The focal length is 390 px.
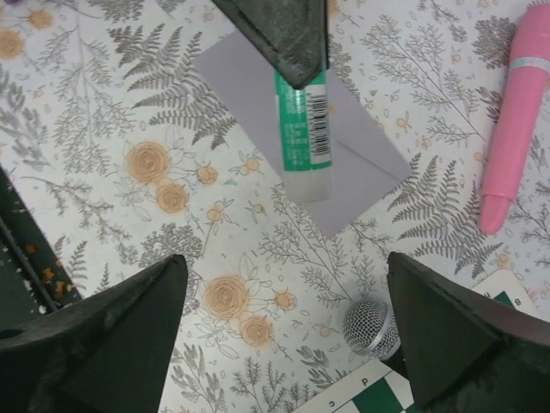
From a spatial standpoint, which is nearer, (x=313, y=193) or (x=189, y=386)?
(x=313, y=193)

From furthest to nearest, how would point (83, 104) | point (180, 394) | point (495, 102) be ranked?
point (495, 102)
point (83, 104)
point (180, 394)

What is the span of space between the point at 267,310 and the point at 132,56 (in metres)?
0.276

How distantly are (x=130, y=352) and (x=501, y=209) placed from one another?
1.210 feet

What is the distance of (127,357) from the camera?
0.094 meters

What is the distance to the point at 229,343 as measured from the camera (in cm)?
36.1

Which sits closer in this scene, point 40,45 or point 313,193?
point 313,193

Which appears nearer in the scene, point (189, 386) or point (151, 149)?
point (189, 386)

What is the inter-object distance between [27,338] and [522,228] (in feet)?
1.429

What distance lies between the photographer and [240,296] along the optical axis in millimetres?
366

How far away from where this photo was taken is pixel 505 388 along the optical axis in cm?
6.5

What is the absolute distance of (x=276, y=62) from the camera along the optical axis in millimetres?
130

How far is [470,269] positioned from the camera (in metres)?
0.382

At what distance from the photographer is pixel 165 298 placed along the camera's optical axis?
12.3cm

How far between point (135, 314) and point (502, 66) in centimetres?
45.2

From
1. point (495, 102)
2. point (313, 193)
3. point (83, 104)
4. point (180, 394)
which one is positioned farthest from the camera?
point (495, 102)

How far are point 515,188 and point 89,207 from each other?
0.402 meters

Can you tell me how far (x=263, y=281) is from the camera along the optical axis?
369 millimetres

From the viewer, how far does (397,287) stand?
0.429ft

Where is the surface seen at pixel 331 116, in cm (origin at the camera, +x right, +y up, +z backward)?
(5.6, 8.9, -39.1)

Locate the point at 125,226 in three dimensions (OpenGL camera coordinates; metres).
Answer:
(-0.138, -0.018, -0.368)

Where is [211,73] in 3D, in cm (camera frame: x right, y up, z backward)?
(-6.2, 13.0, -38.7)

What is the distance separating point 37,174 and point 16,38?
134mm
